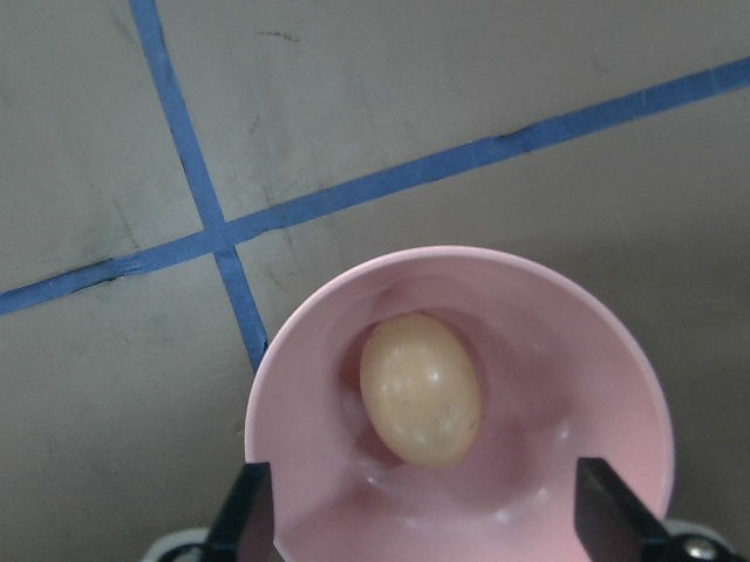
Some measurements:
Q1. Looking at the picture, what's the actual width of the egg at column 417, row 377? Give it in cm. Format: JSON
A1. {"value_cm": 4.2}

